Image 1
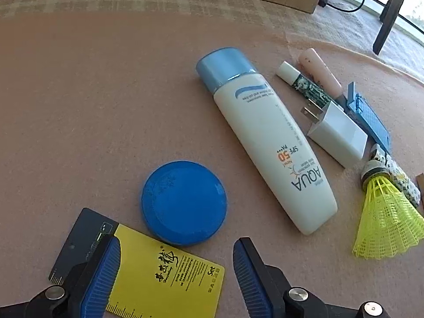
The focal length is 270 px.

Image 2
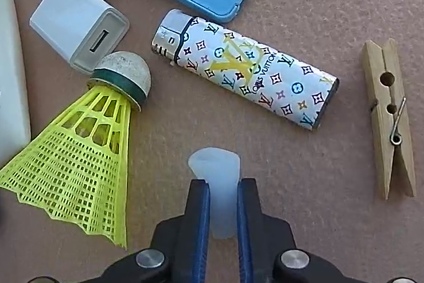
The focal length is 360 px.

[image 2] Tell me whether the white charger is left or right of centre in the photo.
left
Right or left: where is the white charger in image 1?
right
